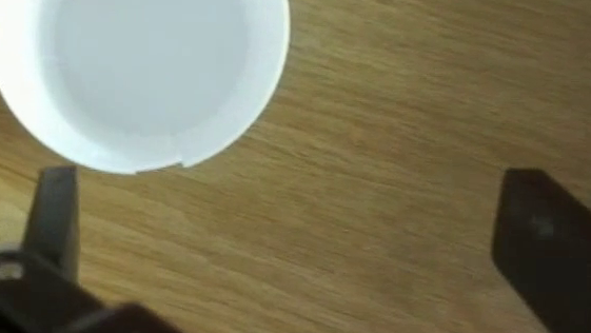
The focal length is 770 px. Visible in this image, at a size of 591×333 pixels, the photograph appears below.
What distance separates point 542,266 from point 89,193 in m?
0.153

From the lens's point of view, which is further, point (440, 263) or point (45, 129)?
point (440, 263)

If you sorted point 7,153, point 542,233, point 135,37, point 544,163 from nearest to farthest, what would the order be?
point 542,233, point 135,37, point 7,153, point 544,163

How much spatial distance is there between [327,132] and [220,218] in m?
0.046

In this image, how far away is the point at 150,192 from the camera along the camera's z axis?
260mm

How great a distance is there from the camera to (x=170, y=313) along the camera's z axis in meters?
0.266

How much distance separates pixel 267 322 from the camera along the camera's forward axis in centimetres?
27.0

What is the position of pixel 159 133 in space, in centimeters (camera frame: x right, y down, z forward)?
(-3.3, -0.8, 18.5)

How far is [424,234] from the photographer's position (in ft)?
0.894

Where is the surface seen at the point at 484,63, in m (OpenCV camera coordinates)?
(0.061, -0.034, 0.268)

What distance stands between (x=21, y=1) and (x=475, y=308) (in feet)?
0.598

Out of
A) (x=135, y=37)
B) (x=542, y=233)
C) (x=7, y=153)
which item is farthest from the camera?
(x=7, y=153)

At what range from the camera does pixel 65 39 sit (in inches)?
7.08

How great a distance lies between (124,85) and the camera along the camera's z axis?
0.183 metres

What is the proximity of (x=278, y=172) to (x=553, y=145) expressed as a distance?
0.294ft

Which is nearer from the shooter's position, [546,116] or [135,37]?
[135,37]

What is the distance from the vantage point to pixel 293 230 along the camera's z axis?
26.8cm

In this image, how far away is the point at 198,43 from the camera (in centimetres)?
18.3

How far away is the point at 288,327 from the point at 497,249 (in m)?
0.113

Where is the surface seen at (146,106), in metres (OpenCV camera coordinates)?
(-0.036, -0.014, 0.184)

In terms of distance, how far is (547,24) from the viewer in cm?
26.9

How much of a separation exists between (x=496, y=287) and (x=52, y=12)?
17.6 cm

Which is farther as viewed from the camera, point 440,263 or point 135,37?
point 440,263
